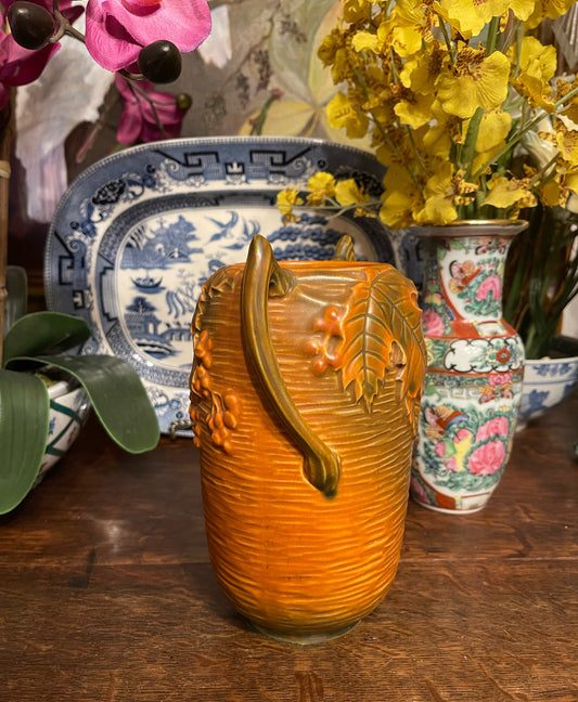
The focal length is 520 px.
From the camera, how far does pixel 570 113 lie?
44 centimetres

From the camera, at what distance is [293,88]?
2.42 feet

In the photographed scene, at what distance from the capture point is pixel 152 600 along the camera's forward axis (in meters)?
0.40

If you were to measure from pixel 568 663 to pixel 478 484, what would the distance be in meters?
0.19

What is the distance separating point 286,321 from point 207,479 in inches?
4.9

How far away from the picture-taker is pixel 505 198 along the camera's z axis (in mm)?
457

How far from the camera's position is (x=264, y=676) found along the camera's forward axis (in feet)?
1.08

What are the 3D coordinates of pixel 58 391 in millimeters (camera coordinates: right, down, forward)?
(-223, 39, 503)

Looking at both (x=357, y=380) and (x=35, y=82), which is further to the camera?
(x=35, y=82)

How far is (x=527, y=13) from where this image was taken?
1.22 ft

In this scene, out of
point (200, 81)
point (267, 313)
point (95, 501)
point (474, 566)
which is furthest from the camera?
point (200, 81)

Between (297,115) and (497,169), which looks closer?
(497,169)

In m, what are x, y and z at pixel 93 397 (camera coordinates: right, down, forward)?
(-0.19, 0.05, 0.51)

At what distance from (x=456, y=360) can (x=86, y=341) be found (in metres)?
0.46

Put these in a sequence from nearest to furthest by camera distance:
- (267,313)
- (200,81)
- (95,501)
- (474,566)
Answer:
(267,313)
(474,566)
(95,501)
(200,81)

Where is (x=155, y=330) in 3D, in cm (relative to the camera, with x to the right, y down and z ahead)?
(-18, -3, 71)

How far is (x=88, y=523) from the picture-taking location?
0.50 m

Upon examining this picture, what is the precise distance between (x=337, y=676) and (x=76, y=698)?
0.52 ft

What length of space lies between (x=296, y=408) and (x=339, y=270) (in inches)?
3.4

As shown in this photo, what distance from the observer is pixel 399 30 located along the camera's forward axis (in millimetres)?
392

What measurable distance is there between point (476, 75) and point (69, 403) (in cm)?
45

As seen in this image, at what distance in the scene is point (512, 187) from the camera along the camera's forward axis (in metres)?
0.47

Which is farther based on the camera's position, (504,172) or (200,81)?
(200,81)
